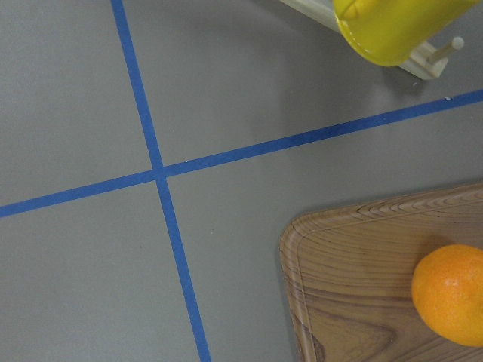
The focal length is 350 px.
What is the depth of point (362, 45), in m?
0.244
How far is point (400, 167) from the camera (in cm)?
31.4
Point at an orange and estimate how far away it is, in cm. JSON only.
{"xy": [450, 295], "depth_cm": 25.0}
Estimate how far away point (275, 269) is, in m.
0.319
